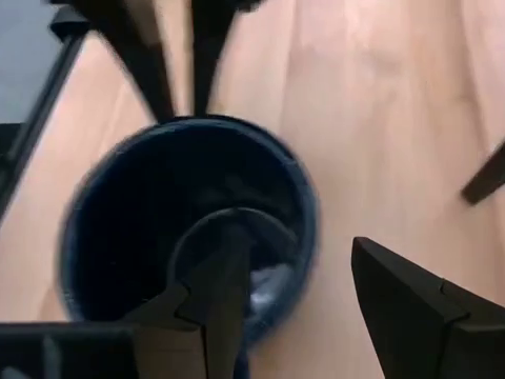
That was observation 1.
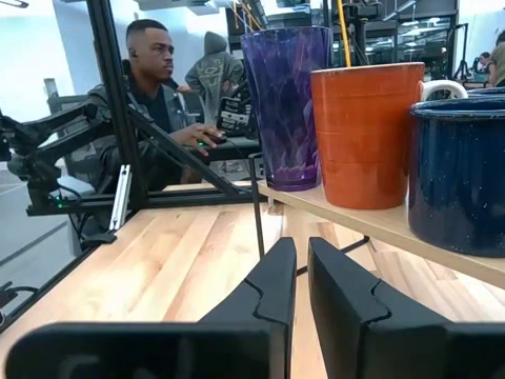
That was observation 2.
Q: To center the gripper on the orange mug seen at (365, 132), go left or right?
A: right
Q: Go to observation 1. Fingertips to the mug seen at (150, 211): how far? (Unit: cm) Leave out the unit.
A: 10.0
